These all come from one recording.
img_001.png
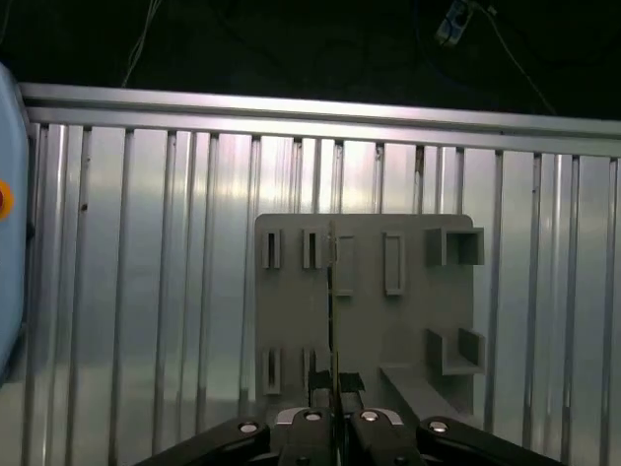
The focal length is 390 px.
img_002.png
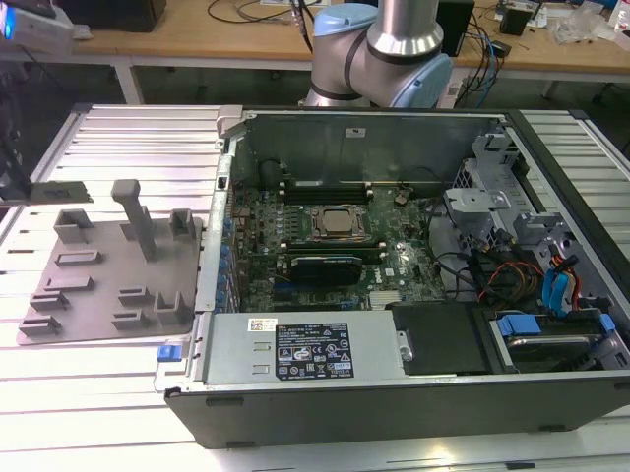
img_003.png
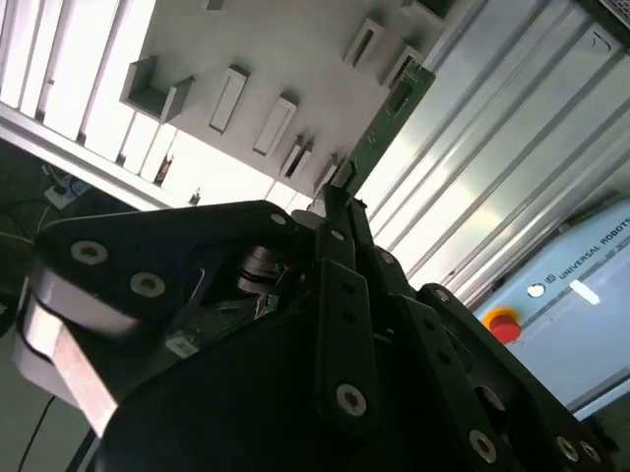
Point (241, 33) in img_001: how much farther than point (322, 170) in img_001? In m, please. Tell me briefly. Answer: 0.784 m farther.
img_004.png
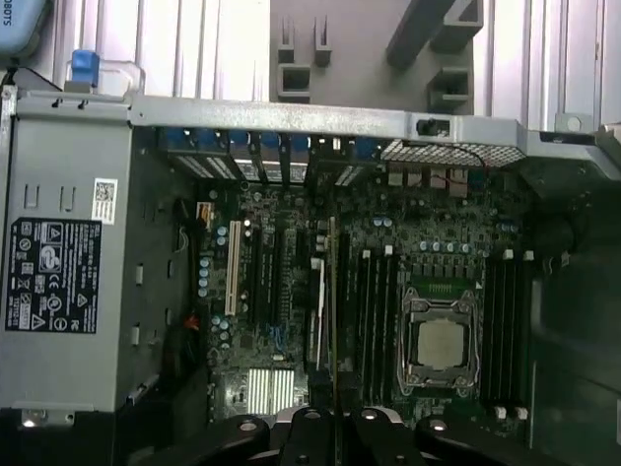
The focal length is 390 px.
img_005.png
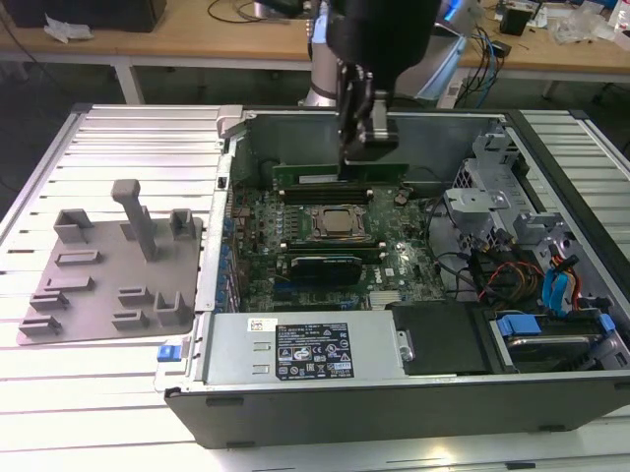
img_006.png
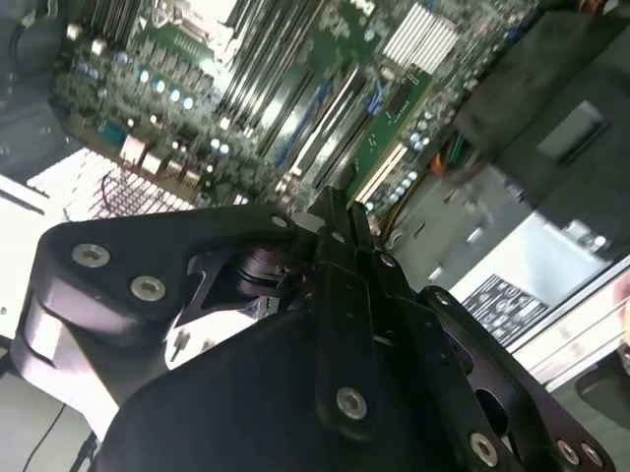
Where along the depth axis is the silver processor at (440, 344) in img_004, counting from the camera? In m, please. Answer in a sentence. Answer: It's roughly 0.365 m from the lens.
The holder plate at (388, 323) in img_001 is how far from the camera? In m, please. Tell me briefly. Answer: Maybe 0.364 m.
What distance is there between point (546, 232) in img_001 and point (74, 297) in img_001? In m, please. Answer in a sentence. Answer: It comes to 0.458 m.
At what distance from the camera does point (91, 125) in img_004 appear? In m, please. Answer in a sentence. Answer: It's about 0.220 m away.
